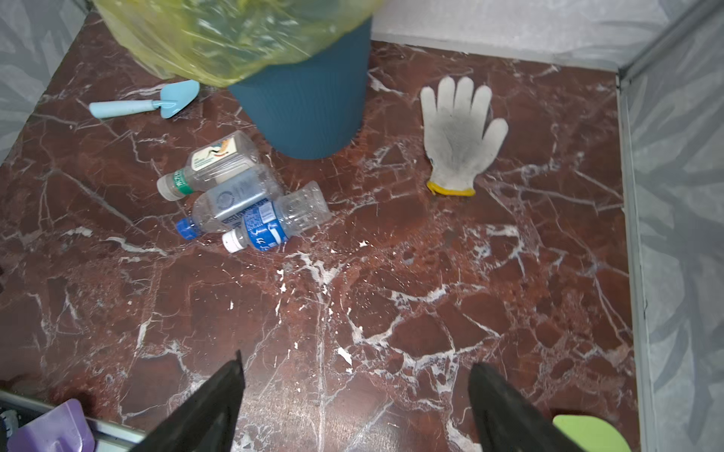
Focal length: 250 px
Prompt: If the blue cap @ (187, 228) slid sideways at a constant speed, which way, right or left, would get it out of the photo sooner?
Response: Left

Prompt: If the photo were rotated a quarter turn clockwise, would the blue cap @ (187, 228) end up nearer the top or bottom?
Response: Top

